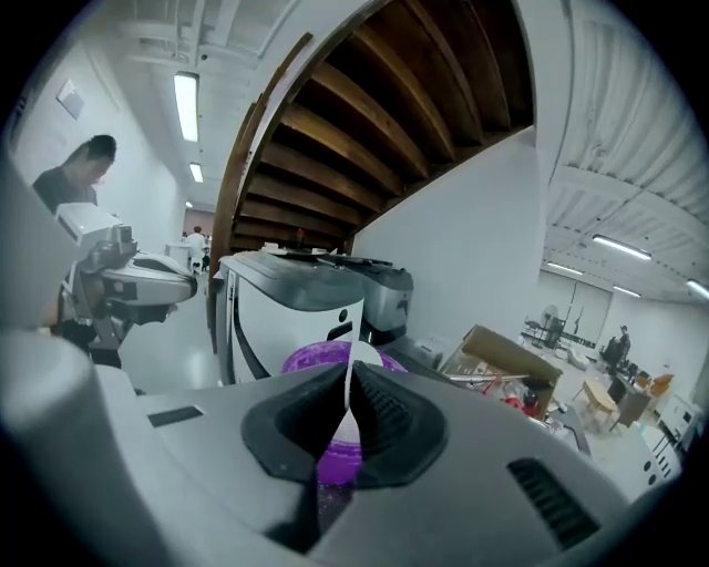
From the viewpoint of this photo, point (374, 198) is 153 cm away.
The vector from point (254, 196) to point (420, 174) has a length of 139 cm.
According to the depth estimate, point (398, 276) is 113 cm from the camera.
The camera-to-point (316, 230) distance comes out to 173 cm.
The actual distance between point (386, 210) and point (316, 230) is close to 76 cm.
